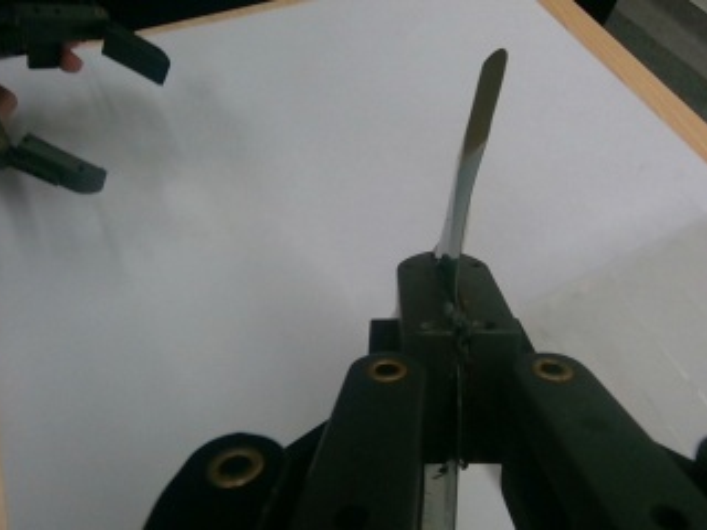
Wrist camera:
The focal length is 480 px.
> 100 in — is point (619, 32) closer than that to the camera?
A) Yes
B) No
A
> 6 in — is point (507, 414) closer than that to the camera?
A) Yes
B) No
A
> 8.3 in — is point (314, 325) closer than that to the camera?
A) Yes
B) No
B
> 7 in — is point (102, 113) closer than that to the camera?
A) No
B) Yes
A
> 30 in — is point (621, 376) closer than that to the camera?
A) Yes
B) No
A
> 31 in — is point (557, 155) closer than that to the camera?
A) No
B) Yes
B
